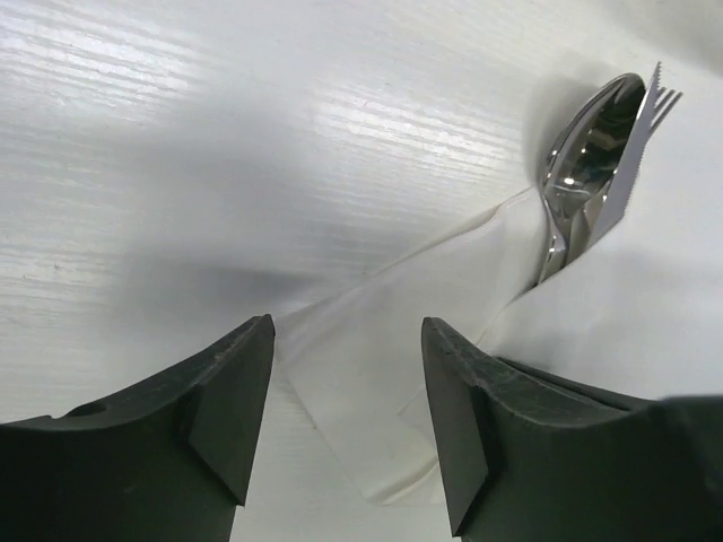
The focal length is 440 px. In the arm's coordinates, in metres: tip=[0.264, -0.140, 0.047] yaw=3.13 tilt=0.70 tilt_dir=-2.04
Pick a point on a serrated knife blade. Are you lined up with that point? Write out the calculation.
Serrated knife blade: pixel (624, 181)
Where the gripper would land if lowered straight down: (317, 291)
Error right in the image ≈ 0.156 m
Error up in the image ≈ 0.042 m
Image right, in the arm's axes = (cos(yaw), sin(yaw)) = (cos(3.13), sin(3.13)) = (-1.000, 0.012)
Image up, in the arm's axes = (-sin(yaw), cos(yaw)) = (-0.012, -1.000)
Move = error right × image right + error up × image up = 0.156 × (-1.000, 0.012) + 0.042 × (-0.012, -1.000) = (-0.157, -0.040) m
New position = tip + move = (0.264, -0.140) + (-0.157, -0.040) = (0.107, -0.180) m
Distance to move = √((-0.157)² + (-0.040)²) = 0.162 m
Lined up (within 0.02 m)? 0.162 ≥ 0.02, so no
